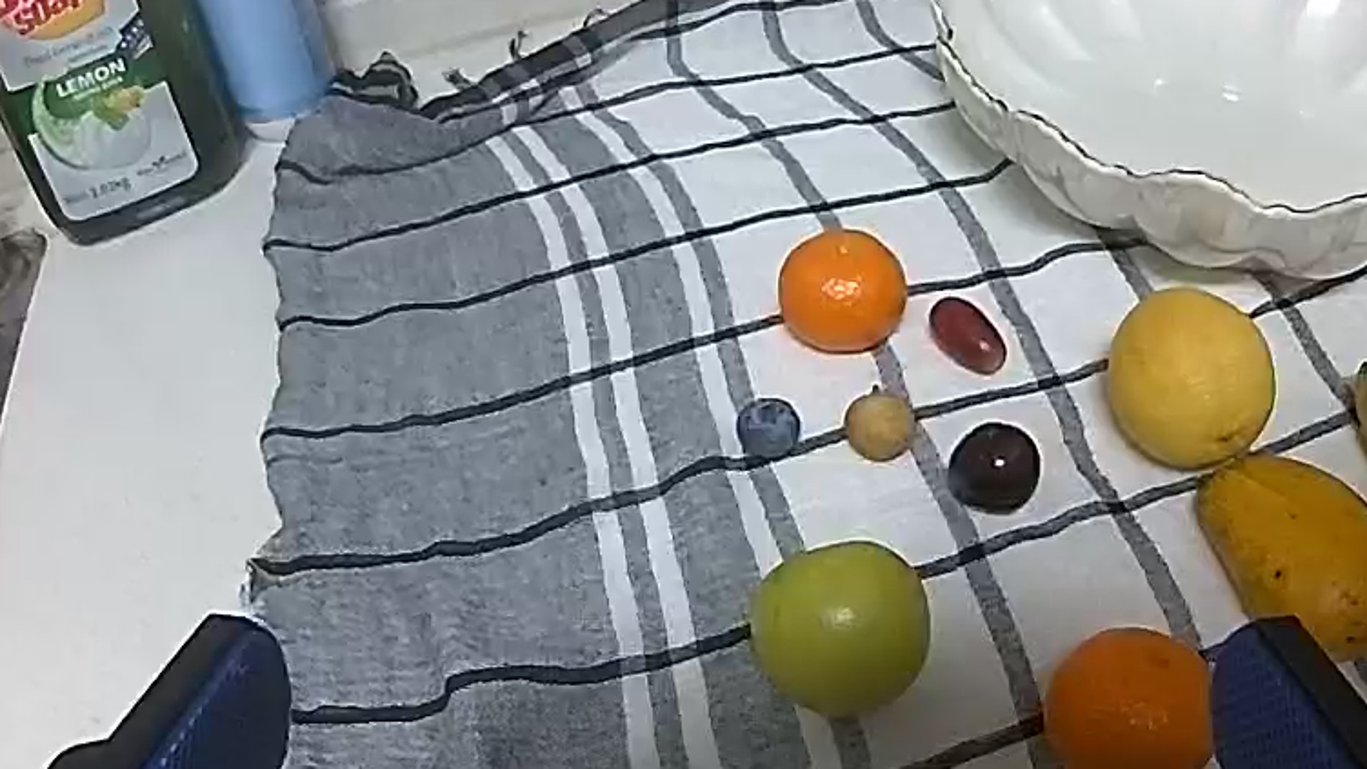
**Suppose the green apple at [837, 617] stays put and the lemon at [1191, 379] is blown toward it. Would the lemon at [1191, 379] drift to the right in the photo?
Options: no | yes**
no

**Which way should the camera pan to push the lemon at [1191, 379] out of the frame as quickly as possible: right or left?
Options: left | right**
left

**Sorting the image centre and the white scalloped bowl at [1240, 91] by x ascending, which comes first, the centre or the object?
Options: the object | the centre**
the centre

**Which side edge of the frame is the white scalloped bowl at [1240, 91] farthest from: left or right?
Options: left | right**
left

